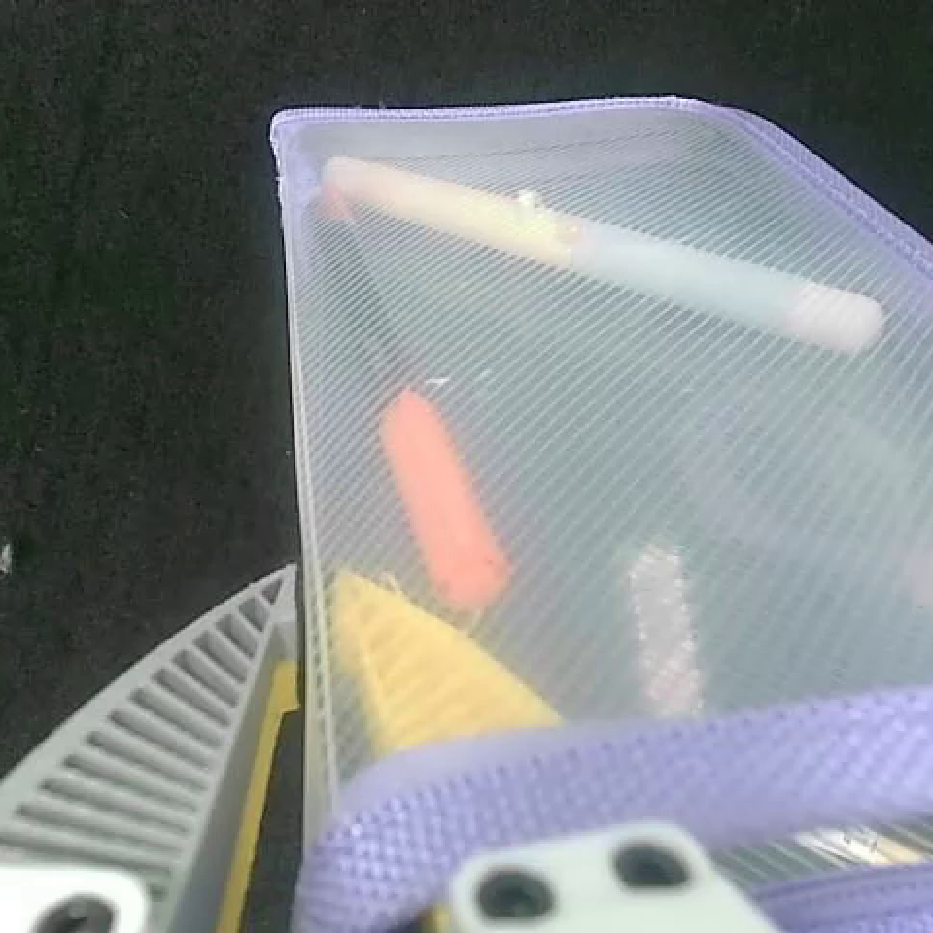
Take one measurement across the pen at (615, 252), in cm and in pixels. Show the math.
Real size ≈ 14.9 cm
Endpoints: (325, 165), (879, 332)
Size in pixels = √((879 - 325)² + (332 - 165)²) = 579 px
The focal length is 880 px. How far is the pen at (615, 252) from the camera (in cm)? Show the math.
Distance from the camera = focal length × real size / size in pixels = 880 × 14.9 / 579 = 22.6 cm
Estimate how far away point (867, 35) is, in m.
0.320
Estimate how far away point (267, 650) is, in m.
0.088
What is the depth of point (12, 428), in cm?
30.8
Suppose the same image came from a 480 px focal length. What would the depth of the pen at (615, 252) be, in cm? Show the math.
Distance from the camera = focal length × real size / size in pixels = 480 × 14.9 / 579 = 12.4 cm
